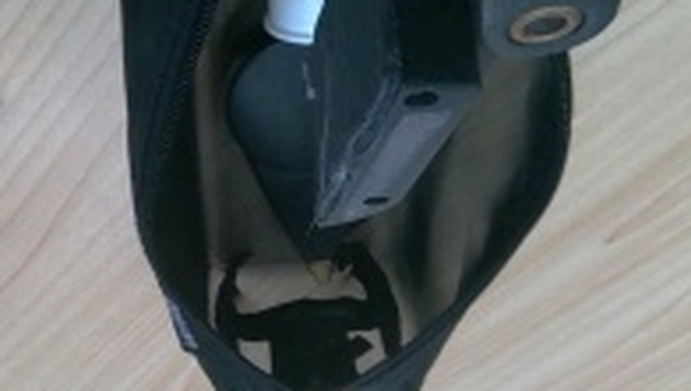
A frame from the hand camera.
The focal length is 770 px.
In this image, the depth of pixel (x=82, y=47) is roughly 8.3 in.
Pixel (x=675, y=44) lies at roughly 9.7 in from the camera.
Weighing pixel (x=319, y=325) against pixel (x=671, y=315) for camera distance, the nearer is pixel (x=319, y=325).
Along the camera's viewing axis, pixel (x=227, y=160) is 9.5 in out.
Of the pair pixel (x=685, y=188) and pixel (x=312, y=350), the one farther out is pixel (x=685, y=188).
